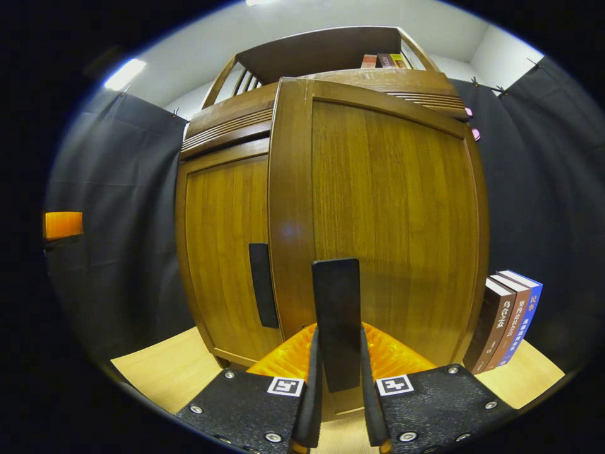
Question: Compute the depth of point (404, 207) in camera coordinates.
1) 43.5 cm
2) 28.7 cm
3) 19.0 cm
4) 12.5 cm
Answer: 3)

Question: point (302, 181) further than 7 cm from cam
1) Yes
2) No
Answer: 1)

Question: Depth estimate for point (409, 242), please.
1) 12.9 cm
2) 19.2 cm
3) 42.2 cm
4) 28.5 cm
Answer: 2)

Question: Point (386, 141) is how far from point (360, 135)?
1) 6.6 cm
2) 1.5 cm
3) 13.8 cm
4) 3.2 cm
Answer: 4)

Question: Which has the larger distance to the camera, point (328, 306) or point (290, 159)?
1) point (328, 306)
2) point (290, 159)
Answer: 2)

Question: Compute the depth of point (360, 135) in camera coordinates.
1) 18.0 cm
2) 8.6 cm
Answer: 1)

